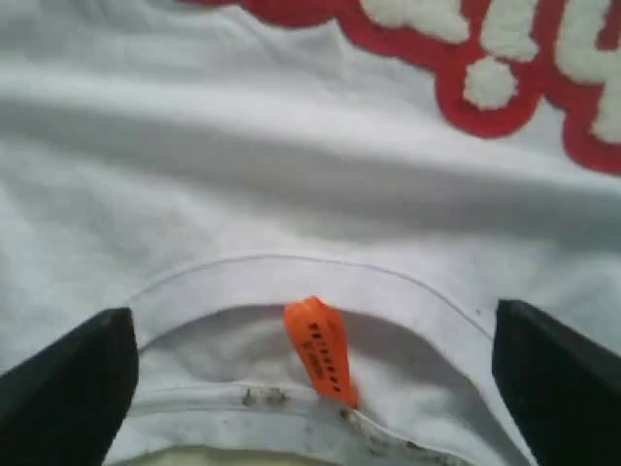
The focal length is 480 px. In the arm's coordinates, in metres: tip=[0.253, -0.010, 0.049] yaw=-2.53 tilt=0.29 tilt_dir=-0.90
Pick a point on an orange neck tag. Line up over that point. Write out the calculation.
Orange neck tag: at (320, 350)
Where the gripper would land: (315, 281)
Error right in the image ≈ 0.002 m
Error up in the image ≈ -0.027 m
Image right, in the arm's axes = (cos(yaw), sin(yaw)) = (cos(-2.53), sin(-2.53)) = (-0.819, -0.574)
Image up, in the arm's axes = (-sin(yaw), cos(yaw)) = (0.574, -0.819)
Move = error right × image right + error up × image up = 0.002 × (-0.819, -0.574) + (-0.027) × (0.574, -0.819) = (-0.017, 0.021) m
Target = tip + move = (0.253, -0.010) + (-0.017, 0.021) = (0.236, 0.011) m
Length of the move = √((-0.017)² + 0.021²) = 0.027 m
Already lined up (within 0.02 m)? 0.027 ≥ 0.02, so no
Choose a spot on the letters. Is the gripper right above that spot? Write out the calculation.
Letters: at (485, 49)
Where the gripper would land: (315, 281)
Error right in the image ≈ 0.064 m
Error up in the image ≈ 0.088 m
Image right, in the arm's axes = (cos(yaw), sin(yaw)) = (cos(-2.53), sin(-2.53)) = (-0.819, -0.574)
Image up, in the arm's axes = (-sin(yaw), cos(yaw)) = (0.574, -0.819)
Move = error right × image right + error up × image up = 0.064 × (-0.819, -0.574) + 0.088 × (0.574, -0.819) = (-0.002, -0.109) m
Target = tip + move = (0.253, -0.010) + (-0.002, -0.109) = (0.251, -0.119) m
Length of the move = √((-0.002)² + (-0.109)²) = 0.109 m
Lined up (within 0.02 m)? 0.109 ≥ 0.02, so no
